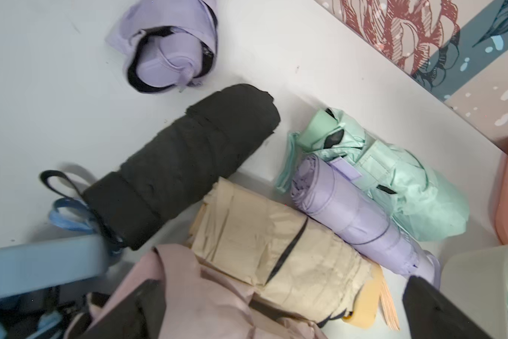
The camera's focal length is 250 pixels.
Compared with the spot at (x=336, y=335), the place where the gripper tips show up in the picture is higher.
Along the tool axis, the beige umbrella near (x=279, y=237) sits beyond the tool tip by 3.1 inches.
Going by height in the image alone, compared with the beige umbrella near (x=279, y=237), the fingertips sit lower.
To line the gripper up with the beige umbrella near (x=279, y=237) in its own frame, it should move 0.2 inches left and 2.2 inches down.
